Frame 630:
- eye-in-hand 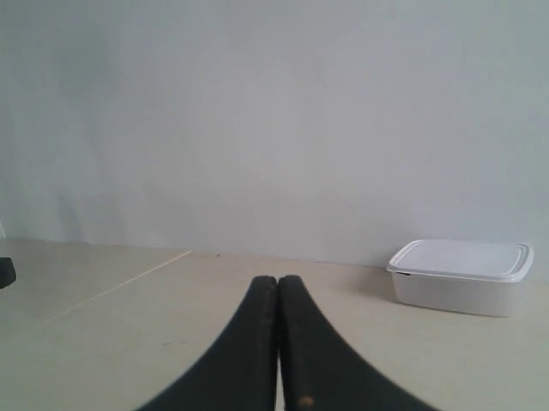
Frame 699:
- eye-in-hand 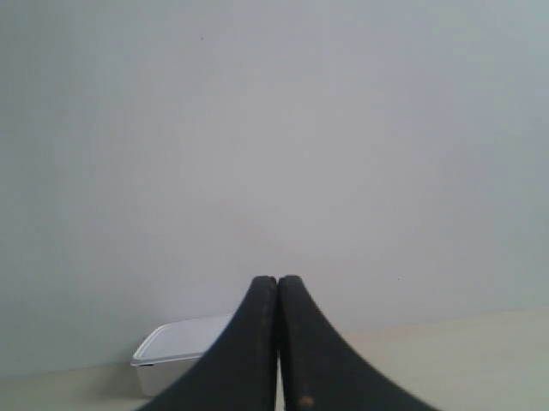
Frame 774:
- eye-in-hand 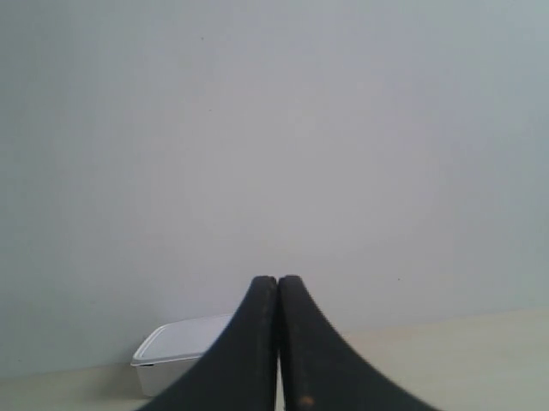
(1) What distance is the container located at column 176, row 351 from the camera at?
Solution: about 655 millimetres
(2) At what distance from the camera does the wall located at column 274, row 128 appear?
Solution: about 689 millimetres
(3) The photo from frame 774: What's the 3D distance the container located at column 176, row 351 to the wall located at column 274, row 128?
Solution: about 382 millimetres
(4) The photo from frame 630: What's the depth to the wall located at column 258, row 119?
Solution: about 874 millimetres
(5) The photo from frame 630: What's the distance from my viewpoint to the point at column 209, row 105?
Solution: about 929 millimetres
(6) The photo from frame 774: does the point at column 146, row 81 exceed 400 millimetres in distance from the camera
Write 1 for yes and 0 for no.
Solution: 1
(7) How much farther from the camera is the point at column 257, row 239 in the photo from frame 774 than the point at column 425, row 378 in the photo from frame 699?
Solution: 164 millimetres
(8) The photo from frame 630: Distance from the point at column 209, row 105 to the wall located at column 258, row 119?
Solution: about 126 millimetres
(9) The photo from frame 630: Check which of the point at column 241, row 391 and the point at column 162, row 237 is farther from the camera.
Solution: the point at column 162, row 237
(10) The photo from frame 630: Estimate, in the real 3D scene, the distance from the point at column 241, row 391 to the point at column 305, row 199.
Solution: about 817 millimetres
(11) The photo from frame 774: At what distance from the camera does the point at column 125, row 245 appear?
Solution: about 749 millimetres
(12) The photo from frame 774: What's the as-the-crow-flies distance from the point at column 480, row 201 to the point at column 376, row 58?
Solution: about 279 millimetres
